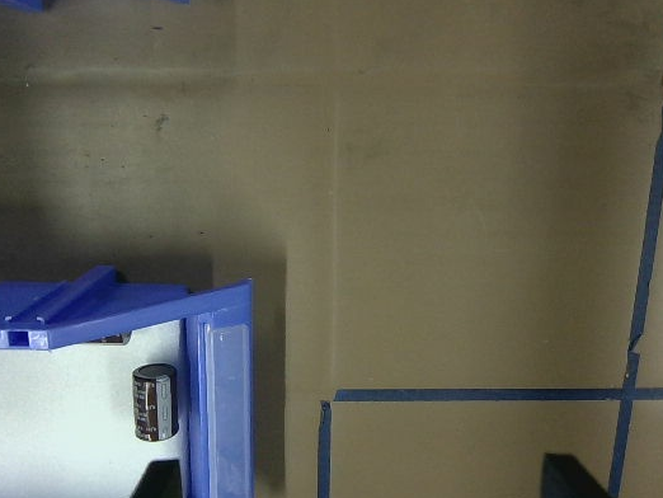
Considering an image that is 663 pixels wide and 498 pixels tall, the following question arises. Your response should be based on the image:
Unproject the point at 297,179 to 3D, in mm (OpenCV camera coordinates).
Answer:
(-24, -50, 421)

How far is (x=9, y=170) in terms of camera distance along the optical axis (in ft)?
1.352

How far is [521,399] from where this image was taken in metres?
0.464

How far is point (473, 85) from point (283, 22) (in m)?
0.137

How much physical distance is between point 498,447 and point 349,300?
0.174 meters

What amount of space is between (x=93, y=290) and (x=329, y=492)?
0.821ft

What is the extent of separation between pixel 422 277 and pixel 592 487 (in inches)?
12.43

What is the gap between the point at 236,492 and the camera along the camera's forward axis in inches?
16.00

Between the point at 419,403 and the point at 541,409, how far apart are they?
97mm

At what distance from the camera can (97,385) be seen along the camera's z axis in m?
0.418

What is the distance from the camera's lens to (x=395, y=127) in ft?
1.361

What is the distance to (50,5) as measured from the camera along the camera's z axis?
0.389 metres

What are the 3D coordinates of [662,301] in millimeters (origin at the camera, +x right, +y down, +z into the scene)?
(251, 40, 450)

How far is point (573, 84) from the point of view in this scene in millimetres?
412

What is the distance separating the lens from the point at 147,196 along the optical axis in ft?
1.377

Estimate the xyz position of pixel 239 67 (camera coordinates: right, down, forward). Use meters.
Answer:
(-0.063, -0.124, 0.402)

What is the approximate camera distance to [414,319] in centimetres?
44.7

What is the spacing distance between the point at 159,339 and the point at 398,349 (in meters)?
0.178

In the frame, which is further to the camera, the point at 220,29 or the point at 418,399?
the point at 418,399

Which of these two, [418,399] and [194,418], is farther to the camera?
[418,399]
